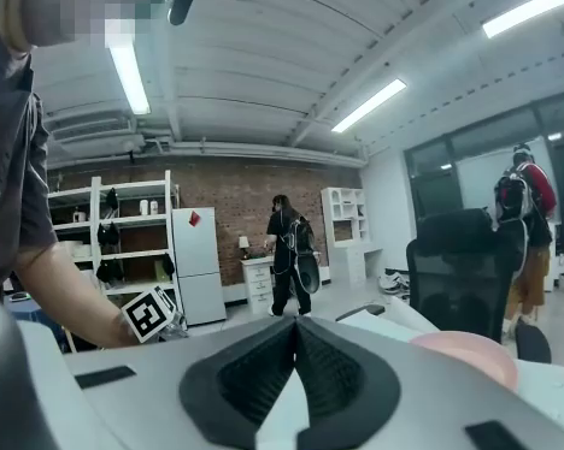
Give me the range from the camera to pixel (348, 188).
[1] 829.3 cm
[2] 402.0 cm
[2] 402.0 cm
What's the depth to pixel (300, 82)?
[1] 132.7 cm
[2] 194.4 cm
[2] 194.4 cm
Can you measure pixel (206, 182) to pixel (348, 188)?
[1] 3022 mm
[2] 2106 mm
[1] 3022 mm
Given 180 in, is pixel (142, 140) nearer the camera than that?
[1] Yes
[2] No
[1] Yes
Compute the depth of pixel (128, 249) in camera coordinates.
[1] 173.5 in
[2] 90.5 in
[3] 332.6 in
[2] 90.5 in
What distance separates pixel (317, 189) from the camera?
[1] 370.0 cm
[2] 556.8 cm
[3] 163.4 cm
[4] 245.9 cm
[1] 370.0 cm
